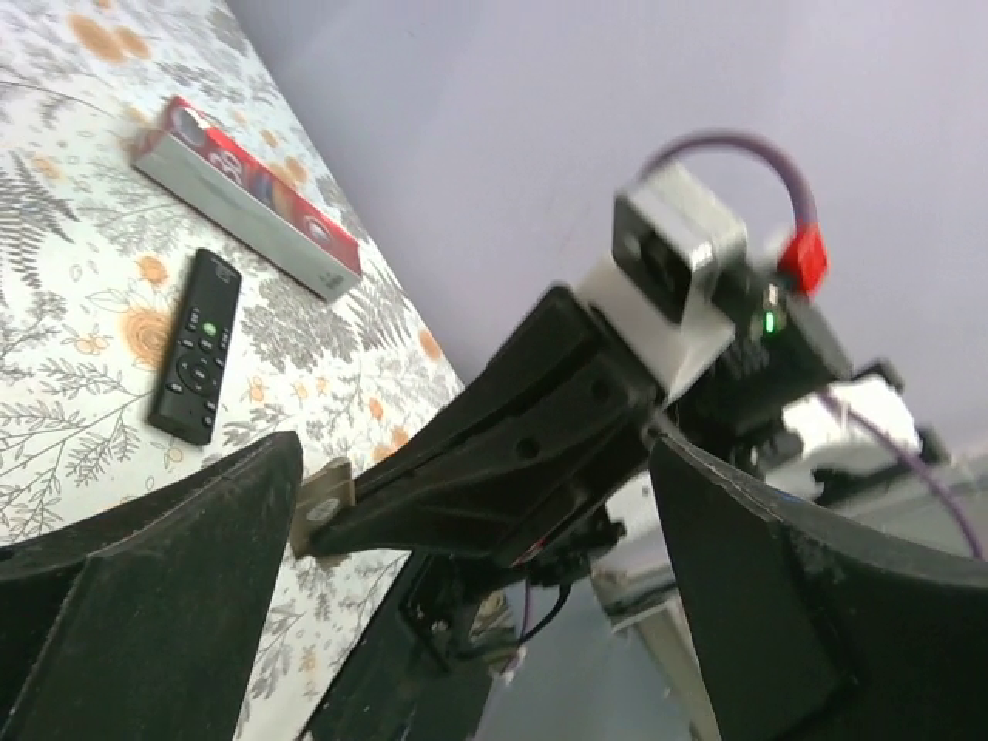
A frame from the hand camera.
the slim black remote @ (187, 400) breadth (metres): 0.035
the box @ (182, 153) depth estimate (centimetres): 42.3
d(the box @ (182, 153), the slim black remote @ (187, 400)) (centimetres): 18.7
